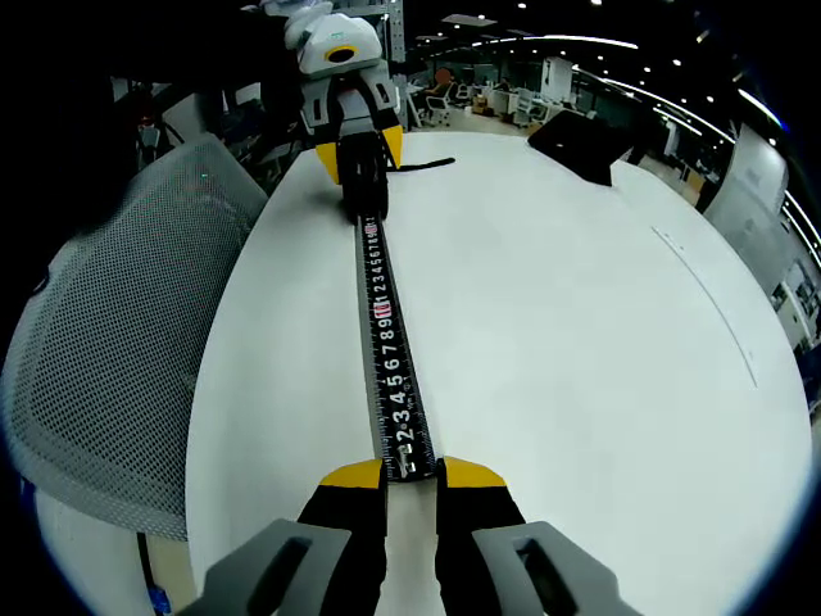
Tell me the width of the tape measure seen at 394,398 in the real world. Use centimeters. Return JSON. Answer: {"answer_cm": 2.6}
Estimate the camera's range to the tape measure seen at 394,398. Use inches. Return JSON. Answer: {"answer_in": 5.4}
